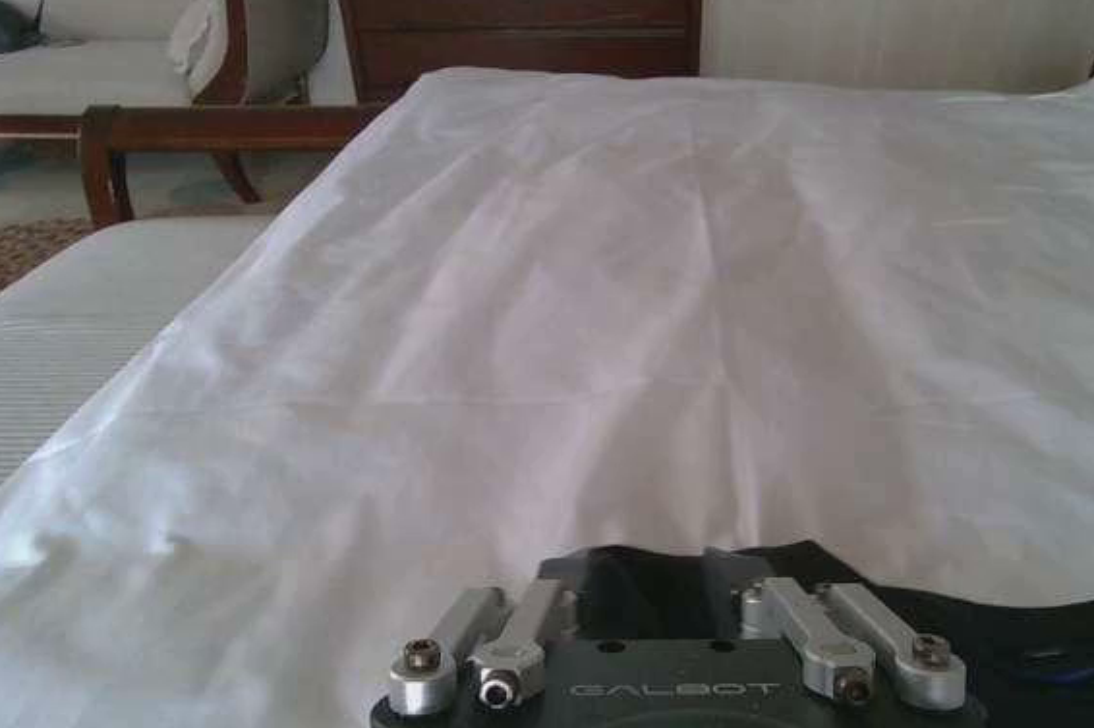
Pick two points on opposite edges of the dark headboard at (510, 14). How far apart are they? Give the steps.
Physical span ≈ 110.4 cm
Edges: (343, 14), (700, 14)
Span in the image = 700 - 343 = 357 px
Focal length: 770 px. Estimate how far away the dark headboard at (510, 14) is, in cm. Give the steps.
Distance from the camera = focal length × physical span / span in the image = 770 × 110.4 / 357 = 238.1 cm
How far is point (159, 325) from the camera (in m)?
0.88
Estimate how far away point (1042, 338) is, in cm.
48.8
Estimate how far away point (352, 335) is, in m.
0.51
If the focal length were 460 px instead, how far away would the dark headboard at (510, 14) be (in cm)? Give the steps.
Distance from the camera = focal length × physical span / span in the image = 460 × 110.4 / 357 = 142.3 cm
